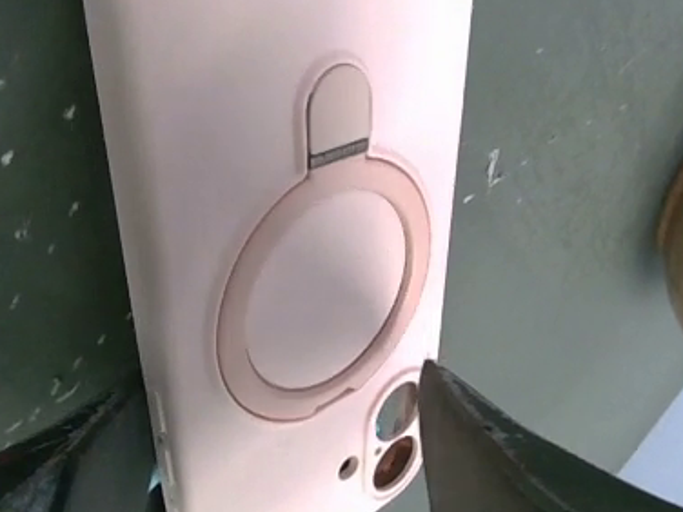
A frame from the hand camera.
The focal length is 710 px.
more distant of the surface at [266, 69] / the surface at [520, 6] = surface at [520, 6]
the surface at [667, 218] depth from viewpoint (centimetres) = 28.1
the surface at [266, 69] ↔ the surface at [322, 57] distance (centimetres) = 1.1
real distance the surface at [257, 20] to the surface at [667, 218] (centimetres) = 22.4
the surface at [322, 57] range from camera (centimetres) = 11.5
camera-to-surface at [257, 20] distance (centimetres) = 10.5
true distance the surface at [520, 6] to the surface at [140, 20] (centimetres) = 10.8
distance camera to the surface at [140, 20] (centimetres) = 9.4
